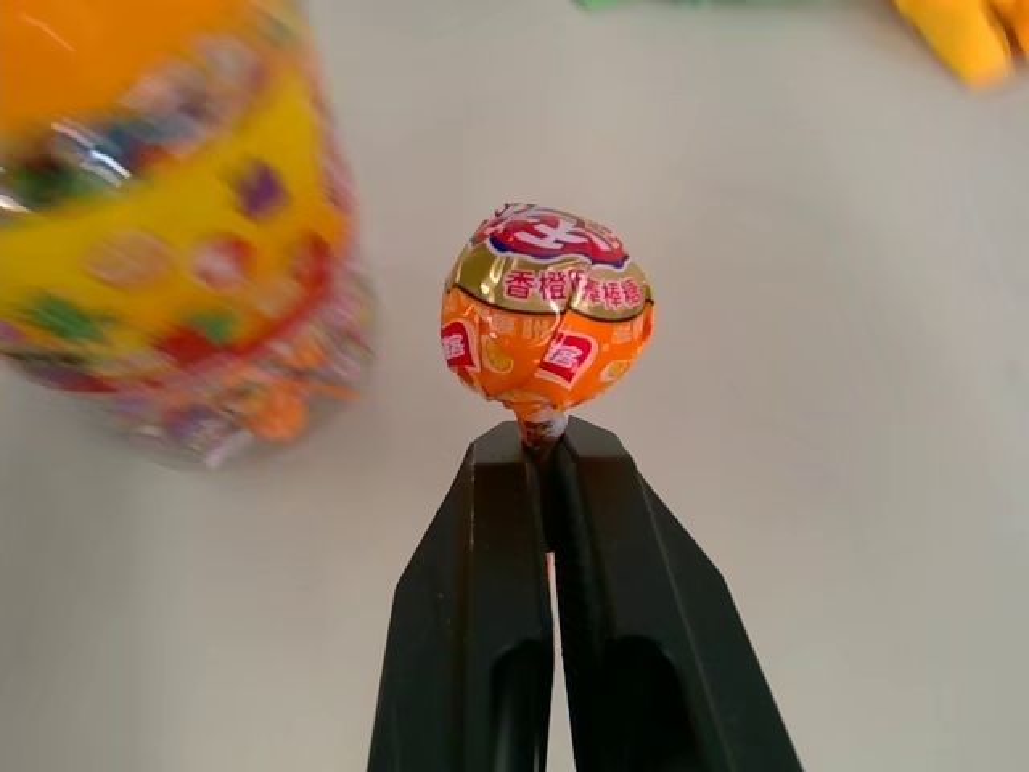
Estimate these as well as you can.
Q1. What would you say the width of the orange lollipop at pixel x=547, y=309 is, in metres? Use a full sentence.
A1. A grasp on the orange lollipop at pixel x=547, y=309 requires a jaw opening of about 0.028 metres.

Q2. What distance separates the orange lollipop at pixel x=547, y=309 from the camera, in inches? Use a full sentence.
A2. In this image, the depth of the orange lollipop at pixel x=547, y=309 is roughly 3.1 inches.

